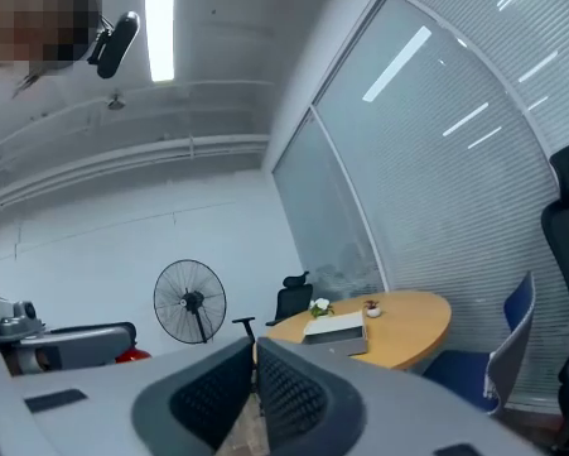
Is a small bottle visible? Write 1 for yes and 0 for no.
0
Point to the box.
[334, 327]
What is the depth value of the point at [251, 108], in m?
2.44
